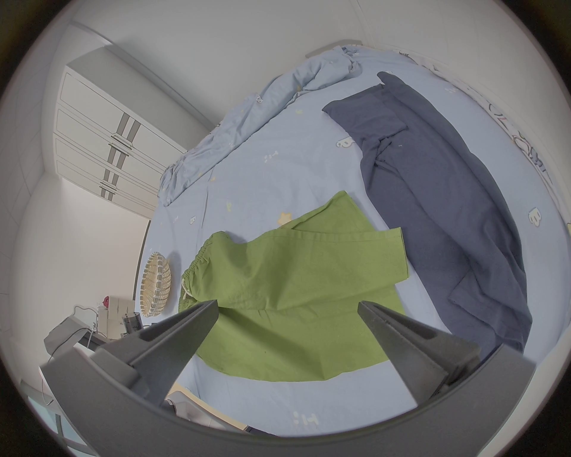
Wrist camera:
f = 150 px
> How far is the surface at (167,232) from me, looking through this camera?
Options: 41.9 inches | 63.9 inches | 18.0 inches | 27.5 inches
27.5 inches
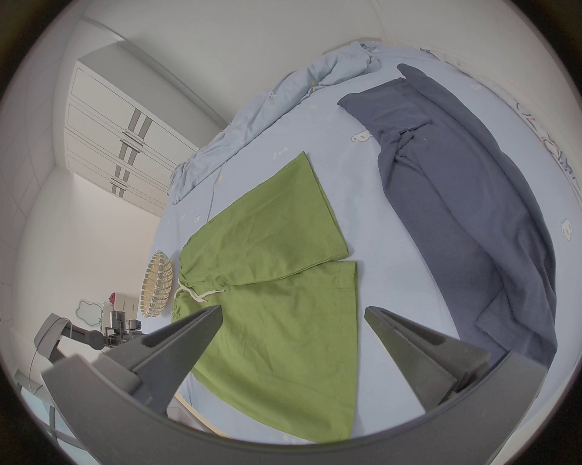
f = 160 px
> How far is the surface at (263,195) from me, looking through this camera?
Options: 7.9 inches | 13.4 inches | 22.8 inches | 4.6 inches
13.4 inches
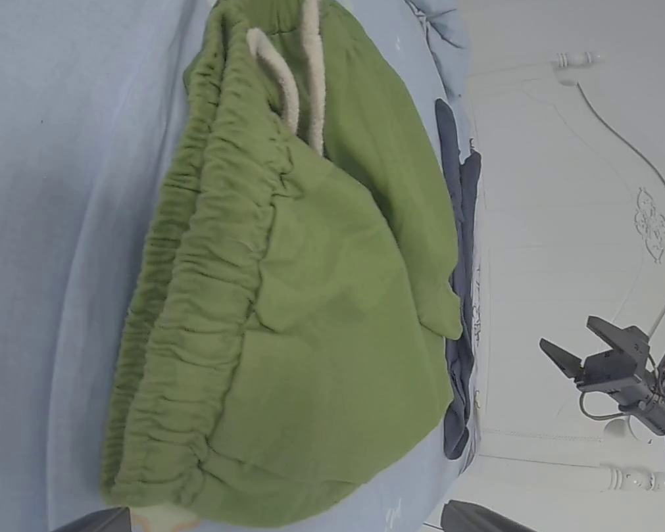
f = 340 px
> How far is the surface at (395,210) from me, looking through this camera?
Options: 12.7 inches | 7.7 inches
7.7 inches
